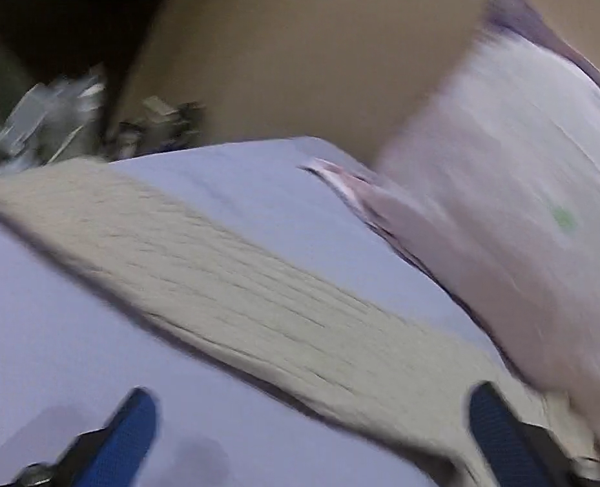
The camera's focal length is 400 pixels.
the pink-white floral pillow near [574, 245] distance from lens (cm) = 30.6
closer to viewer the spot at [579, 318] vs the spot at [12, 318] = spot at [12, 318]
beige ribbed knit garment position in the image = [264, 303]
